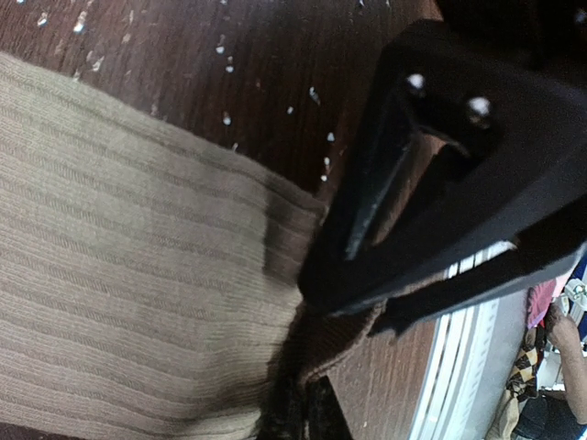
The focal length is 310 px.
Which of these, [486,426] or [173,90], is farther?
[486,426]

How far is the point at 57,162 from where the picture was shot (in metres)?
0.049

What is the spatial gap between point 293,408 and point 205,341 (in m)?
0.030

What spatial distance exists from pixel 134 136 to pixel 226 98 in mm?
26

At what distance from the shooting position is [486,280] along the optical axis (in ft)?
0.243

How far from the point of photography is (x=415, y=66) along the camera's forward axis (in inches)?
2.67

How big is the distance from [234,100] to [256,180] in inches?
0.89

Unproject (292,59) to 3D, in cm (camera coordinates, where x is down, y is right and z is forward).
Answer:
(-5.3, -0.3, 8.6)

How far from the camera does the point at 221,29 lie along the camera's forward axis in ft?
0.232

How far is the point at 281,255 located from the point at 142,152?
0.048 m

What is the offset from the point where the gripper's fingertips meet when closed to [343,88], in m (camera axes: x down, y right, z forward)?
(-0.103, 0.014, 0.008)

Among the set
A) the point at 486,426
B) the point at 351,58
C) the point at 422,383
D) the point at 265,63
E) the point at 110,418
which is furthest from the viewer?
the point at 486,426

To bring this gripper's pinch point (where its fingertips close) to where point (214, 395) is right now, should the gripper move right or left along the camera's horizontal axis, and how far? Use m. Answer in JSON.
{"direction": "left", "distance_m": 0.026}

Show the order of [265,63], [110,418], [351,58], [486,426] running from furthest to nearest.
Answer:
[486,426] → [351,58] → [265,63] → [110,418]

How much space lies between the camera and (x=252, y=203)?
0.082m

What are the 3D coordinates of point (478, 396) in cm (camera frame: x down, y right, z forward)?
(17.8, 18.8, 25.9)

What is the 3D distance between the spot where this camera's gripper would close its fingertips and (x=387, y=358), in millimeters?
57

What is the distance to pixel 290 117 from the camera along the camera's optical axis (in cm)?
8.8

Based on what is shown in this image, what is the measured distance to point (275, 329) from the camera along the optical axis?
9.0cm

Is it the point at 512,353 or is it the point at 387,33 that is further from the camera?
the point at 512,353

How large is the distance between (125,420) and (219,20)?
111mm

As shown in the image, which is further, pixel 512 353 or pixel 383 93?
pixel 512 353

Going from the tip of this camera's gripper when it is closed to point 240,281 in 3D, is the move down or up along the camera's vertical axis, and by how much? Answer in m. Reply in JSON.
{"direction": "up", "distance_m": 0.039}

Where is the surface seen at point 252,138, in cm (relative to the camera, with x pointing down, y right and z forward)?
(-2.4, -1.3, 8.1)

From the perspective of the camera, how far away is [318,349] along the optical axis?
0.092m

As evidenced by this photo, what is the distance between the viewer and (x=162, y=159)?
0.065 meters

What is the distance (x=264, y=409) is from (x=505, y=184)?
9.4 centimetres
